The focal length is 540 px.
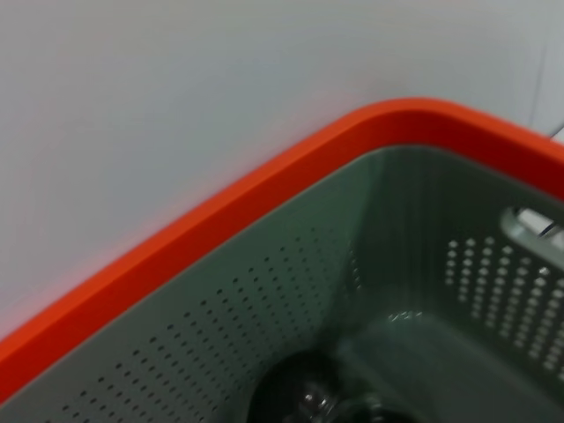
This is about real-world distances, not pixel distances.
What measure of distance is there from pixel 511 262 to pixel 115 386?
21.3 cm

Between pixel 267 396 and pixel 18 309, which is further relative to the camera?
pixel 267 396

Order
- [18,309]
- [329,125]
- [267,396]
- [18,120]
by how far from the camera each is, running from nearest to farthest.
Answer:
[18,120] < [18,309] < [329,125] < [267,396]

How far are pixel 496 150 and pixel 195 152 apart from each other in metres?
0.13

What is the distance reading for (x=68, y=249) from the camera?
219 mm

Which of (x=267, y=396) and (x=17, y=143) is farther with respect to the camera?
(x=267, y=396)

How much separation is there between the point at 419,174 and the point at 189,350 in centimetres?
15.3

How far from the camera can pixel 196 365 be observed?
30.0 cm

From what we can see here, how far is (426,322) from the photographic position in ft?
1.25

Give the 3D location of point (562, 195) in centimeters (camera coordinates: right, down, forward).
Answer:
(12.2, -0.8, 23.1)

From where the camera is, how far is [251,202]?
251mm

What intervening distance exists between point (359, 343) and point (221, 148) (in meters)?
0.21

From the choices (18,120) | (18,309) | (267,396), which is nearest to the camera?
(18,120)

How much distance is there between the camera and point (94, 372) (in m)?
0.25

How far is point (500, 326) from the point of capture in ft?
1.10

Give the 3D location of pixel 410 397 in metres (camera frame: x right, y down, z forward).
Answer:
(0.088, 0.121, 0.356)

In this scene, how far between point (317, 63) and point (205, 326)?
14.5 centimetres

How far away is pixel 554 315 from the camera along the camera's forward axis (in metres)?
0.29

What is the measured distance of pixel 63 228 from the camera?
0.21m

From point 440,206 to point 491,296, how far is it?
0.07m

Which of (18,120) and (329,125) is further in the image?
(329,125)

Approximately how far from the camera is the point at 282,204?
0.26m

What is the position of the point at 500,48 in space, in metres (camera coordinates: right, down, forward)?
(0.138, -0.103, 0.334)
